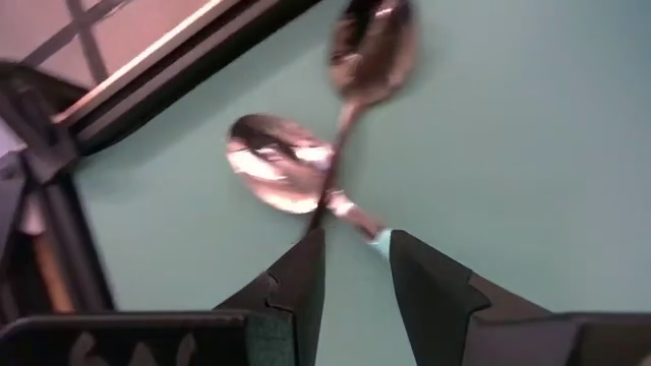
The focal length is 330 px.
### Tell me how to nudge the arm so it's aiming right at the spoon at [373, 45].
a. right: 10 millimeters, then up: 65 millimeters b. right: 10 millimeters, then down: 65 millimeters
a

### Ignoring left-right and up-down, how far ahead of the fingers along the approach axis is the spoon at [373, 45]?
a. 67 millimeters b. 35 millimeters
a

